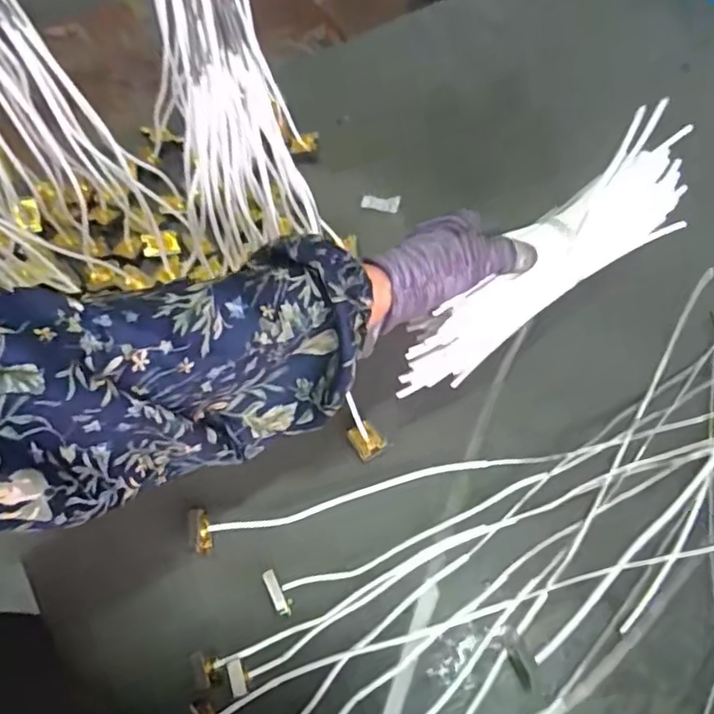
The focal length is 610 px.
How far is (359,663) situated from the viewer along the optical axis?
0.461 m

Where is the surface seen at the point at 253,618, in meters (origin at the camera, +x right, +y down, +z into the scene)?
(-0.085, 0.214, 0.490)

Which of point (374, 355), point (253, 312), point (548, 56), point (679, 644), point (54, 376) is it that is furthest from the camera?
point (548, 56)

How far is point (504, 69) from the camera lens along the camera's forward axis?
2.530ft

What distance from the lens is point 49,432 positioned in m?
0.294

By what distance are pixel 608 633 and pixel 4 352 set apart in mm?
455

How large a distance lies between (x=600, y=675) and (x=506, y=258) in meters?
0.322

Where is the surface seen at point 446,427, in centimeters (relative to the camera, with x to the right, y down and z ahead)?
(8.2, 6.6, 55.5)

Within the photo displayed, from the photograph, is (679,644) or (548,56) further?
(548,56)

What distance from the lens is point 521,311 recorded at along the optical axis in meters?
0.482

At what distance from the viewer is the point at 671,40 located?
75.3 cm

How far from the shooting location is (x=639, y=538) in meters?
0.490

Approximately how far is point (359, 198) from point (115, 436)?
1.456 feet

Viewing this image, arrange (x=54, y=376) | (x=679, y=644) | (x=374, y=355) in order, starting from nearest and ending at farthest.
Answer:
(x=54, y=376), (x=679, y=644), (x=374, y=355)

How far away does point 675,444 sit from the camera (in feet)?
1.751

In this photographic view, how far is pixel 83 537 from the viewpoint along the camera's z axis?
0.533 meters

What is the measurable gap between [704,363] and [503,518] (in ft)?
0.805

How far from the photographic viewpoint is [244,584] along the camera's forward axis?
19.96 inches

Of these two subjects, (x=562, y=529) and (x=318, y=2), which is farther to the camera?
(x=318, y=2)

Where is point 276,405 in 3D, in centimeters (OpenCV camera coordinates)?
(-5.5, 3.5, 42.5)

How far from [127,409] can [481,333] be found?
27.2cm

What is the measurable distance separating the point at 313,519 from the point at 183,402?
21.3 centimetres

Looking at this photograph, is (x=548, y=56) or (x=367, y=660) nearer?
(x=367, y=660)
